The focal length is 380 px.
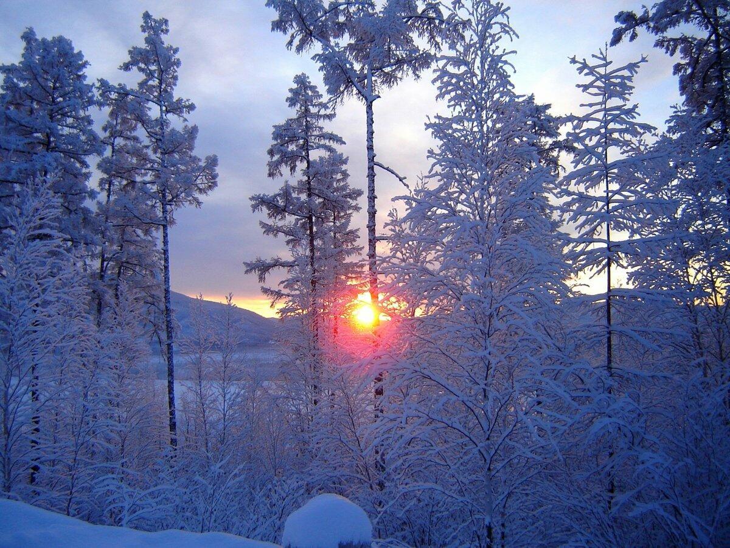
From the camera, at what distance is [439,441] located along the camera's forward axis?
761cm

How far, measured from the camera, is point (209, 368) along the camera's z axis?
1543cm

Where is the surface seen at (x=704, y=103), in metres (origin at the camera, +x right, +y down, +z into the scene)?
(11.30, -5.66, 12.74)

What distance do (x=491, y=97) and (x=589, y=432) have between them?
5.74 meters

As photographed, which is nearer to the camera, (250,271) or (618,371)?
(618,371)

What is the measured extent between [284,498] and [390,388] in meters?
6.03

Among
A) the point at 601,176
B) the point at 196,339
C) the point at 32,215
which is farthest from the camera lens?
the point at 196,339

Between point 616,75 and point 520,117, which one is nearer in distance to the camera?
point 520,117

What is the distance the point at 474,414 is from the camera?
600 cm

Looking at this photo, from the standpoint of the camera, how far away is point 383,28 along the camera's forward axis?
10.6 m

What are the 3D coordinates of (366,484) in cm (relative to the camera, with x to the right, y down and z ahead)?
(4, 537, 975)

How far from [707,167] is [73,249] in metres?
20.6

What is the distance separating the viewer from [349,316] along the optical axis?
1126 centimetres

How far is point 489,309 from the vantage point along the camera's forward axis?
19.4 ft

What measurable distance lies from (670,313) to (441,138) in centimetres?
775

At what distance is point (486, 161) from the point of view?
6898 mm

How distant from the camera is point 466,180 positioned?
6.90m

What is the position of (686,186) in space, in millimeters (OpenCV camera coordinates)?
(9350, -2557, 11141)

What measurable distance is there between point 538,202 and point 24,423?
11.5 meters

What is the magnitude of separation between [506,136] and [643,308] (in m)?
5.68

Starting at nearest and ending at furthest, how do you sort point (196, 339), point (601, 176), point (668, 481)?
point (668, 481) < point (601, 176) < point (196, 339)

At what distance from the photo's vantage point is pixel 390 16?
10.5 metres

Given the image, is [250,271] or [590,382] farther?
[250,271]
